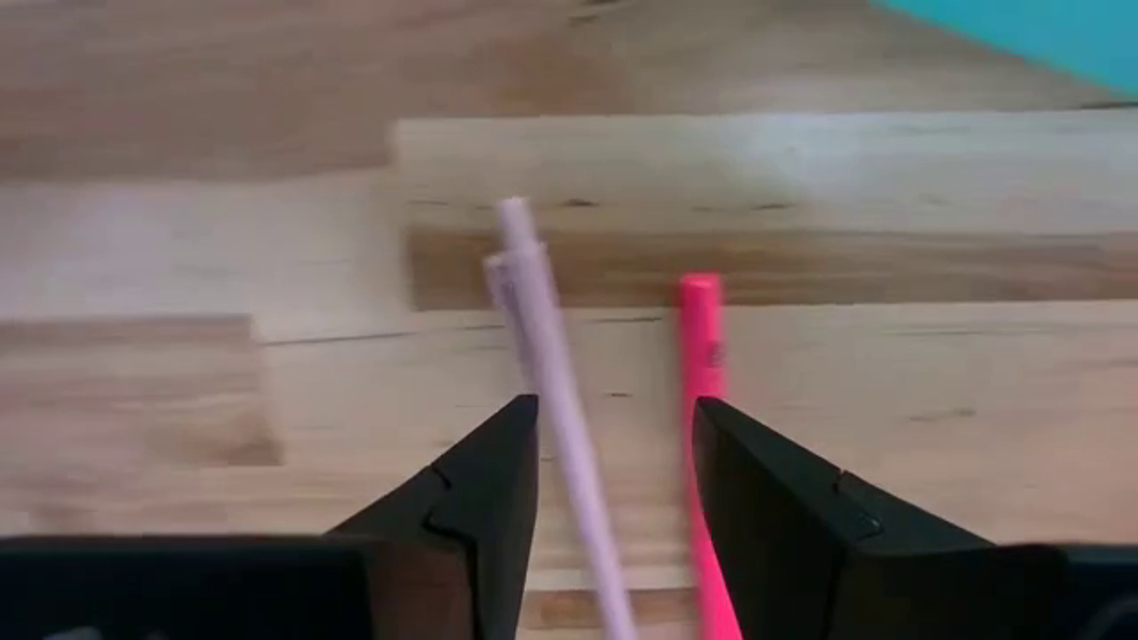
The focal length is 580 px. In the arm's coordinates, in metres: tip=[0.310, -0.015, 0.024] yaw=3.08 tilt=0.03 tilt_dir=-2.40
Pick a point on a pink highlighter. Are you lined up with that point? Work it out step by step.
Pink highlighter: pixel (701, 292)
Spot straight below the gripper: (610, 350)
Offset right in the picture ≈ 0.021 m
Offset up in the picture ≈ 0.016 m
Picture right, in the arm's axes = (cos(yaw), sin(yaw)) = (cos(3.08), sin(3.08)) = (-0.998, 0.062)
Picture up, in the arm's axes = (-sin(yaw), cos(yaw)) = (-0.062, -0.998)
Move = offset right * picture right + offset up * picture up = 0.021 * (-0.998, 0.062) + 0.016 * (-0.062, -0.998) = (-0.022, -0.015) m
Goal = tip + move = (0.310, -0.015) + (-0.022, -0.015) = (0.288, -0.030) m
Length of the move = sqrt((-0.022)^2 + (-0.015)^2) = 0.027 m
Lined up (within 0.02 m)? 0.027 >= 0.02, so no
